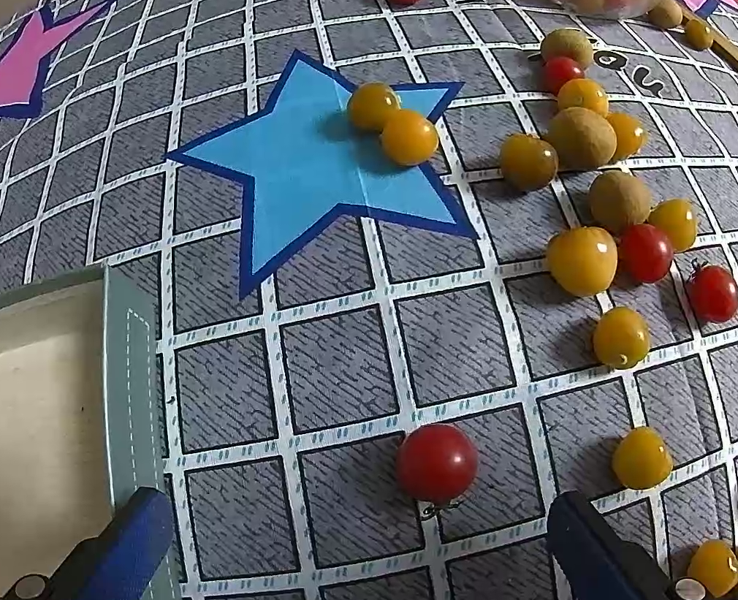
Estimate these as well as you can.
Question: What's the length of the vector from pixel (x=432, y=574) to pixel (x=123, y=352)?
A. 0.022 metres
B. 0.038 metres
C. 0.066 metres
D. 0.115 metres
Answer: D. 0.115 metres

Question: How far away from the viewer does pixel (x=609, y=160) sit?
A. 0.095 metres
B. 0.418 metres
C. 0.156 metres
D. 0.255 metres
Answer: C. 0.156 metres

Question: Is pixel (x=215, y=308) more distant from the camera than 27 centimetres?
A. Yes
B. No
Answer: B. No

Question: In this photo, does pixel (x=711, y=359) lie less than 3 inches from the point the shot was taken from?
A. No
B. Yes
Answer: A. No

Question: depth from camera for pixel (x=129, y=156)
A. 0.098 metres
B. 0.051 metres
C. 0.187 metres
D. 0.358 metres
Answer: C. 0.187 metres

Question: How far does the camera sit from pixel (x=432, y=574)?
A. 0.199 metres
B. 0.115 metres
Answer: B. 0.115 metres

